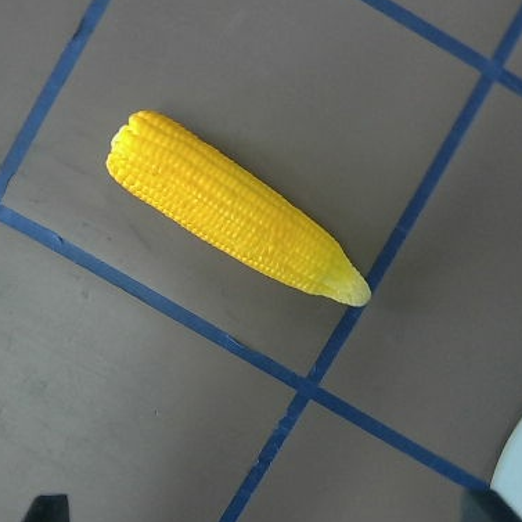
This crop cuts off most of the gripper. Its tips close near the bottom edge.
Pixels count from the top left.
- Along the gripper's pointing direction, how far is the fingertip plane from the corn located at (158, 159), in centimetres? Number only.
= 21.9
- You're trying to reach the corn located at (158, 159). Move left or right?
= left
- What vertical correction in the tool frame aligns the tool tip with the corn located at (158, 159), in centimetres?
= 10.2 up
